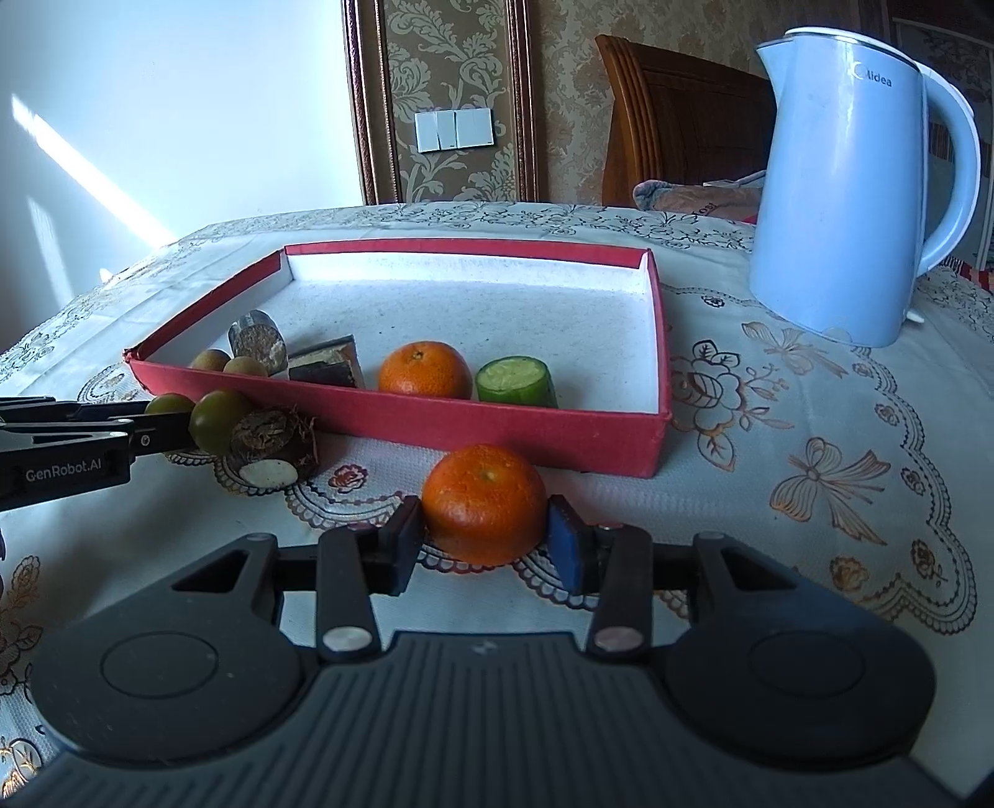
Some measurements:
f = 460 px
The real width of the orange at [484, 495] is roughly 3.6 cm.
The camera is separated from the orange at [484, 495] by 12.8 cm.
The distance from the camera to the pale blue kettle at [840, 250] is 24.2 cm.
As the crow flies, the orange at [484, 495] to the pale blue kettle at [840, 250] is 30.3 cm.
